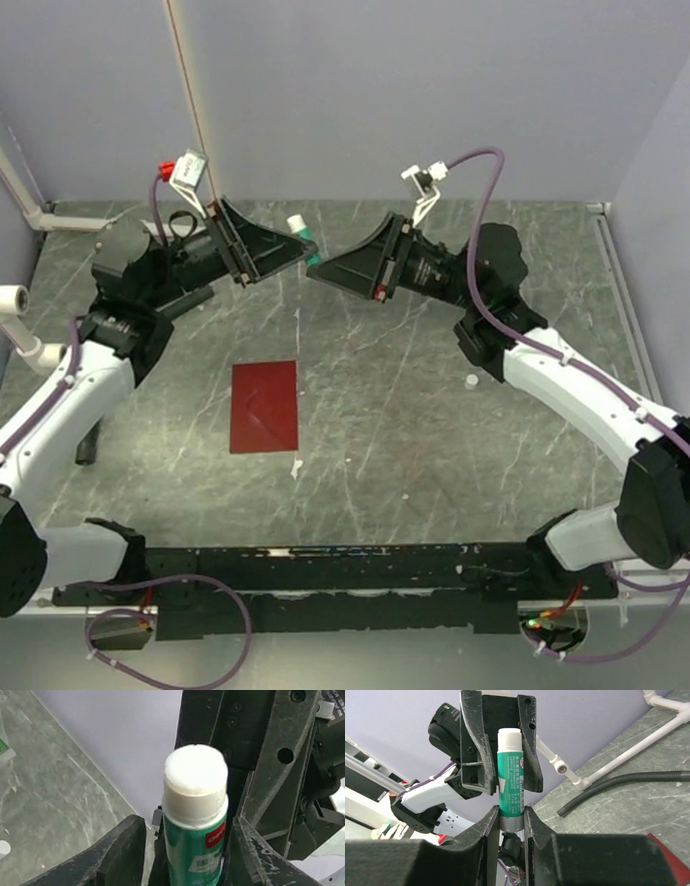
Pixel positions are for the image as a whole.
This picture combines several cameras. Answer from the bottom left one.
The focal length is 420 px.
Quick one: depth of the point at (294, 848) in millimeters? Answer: That's 333 millimeters.
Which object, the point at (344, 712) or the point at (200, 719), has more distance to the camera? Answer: It would be the point at (344, 712).
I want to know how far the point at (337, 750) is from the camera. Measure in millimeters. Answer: That's 282 millimeters.
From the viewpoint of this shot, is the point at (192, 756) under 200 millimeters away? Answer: Yes.
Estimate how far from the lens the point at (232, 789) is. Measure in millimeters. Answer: It's roughly 220 millimeters from the lens.
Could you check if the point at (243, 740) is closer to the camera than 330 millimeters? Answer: Yes.
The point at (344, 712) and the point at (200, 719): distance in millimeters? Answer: Roughly 121 millimeters in a straight line.
